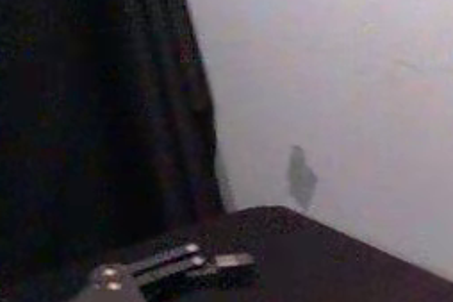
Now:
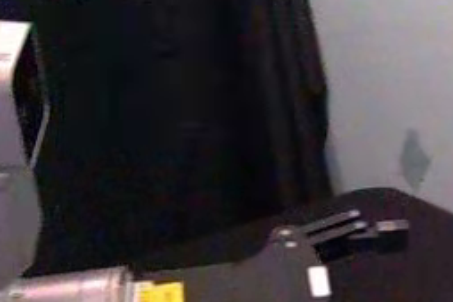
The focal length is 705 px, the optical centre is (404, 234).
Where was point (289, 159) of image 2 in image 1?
[173, 177]
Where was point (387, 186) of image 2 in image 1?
[277, 205]
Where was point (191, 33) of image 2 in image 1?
[60, 43]
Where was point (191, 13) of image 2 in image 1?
[60, 22]
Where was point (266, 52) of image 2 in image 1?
[144, 64]
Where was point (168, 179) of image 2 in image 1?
[38, 200]
